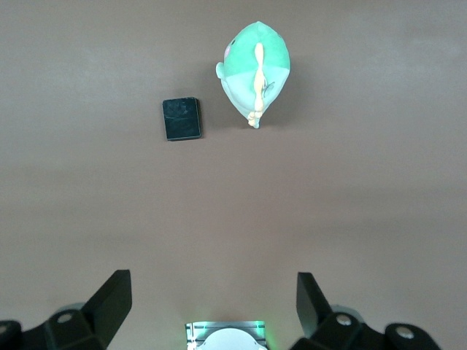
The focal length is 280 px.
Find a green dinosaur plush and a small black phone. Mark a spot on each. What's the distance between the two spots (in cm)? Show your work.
Green dinosaur plush: pixel (255, 68), depth ≈ 40.2 cm
Small black phone: pixel (181, 118), depth ≈ 58.8 cm
Offset across the image ≈ 14.5 cm
Depth offset = 58.8 − 40.2 = 18.6 cm
Straight-line distance = √(offset across the image² + depth offset²) = √(14.5² + 18.6²) = 23.6 cm
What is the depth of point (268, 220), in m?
0.643
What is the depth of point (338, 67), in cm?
57.2
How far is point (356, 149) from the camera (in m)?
0.605
